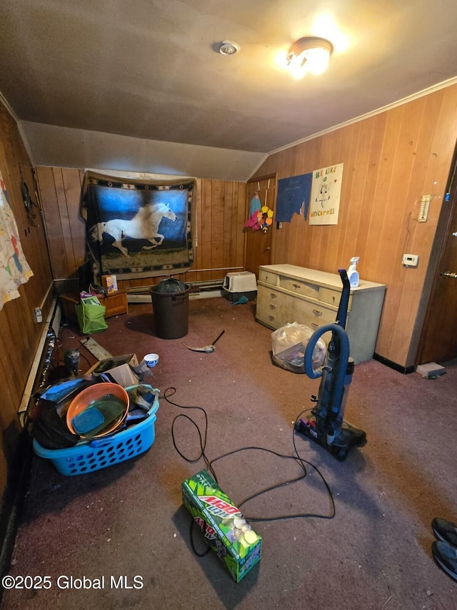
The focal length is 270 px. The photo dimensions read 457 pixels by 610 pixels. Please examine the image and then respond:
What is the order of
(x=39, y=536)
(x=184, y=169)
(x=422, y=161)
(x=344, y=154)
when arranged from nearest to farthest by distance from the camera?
(x=39, y=536), (x=422, y=161), (x=344, y=154), (x=184, y=169)

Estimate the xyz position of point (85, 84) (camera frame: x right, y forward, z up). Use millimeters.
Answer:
(-1049, 1963, 1616)

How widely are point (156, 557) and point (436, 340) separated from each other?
2.65 m

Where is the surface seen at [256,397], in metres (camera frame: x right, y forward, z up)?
(0.21, 2.04, -0.70)

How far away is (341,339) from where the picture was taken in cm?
138

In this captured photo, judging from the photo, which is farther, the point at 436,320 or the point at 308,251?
the point at 308,251

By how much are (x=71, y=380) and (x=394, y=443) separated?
2.00m

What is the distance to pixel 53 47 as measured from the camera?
155 centimetres

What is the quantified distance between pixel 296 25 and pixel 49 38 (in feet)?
4.38

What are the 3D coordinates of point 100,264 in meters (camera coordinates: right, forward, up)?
(-1.82, 3.81, 0.58)

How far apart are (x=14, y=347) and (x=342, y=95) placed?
289 cm

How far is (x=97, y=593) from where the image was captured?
0.96m

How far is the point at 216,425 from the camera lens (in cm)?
174

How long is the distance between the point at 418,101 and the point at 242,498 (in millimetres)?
2935

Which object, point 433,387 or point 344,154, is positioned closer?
point 433,387

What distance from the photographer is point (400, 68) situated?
1704 mm

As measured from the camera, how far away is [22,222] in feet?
7.38

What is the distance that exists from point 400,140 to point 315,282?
1.32 metres

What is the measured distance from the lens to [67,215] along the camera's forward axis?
3639mm

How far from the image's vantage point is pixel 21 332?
1725 mm

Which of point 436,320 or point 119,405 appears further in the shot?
point 436,320

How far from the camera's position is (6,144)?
208 cm

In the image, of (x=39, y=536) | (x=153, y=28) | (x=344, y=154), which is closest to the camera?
(x=39, y=536)
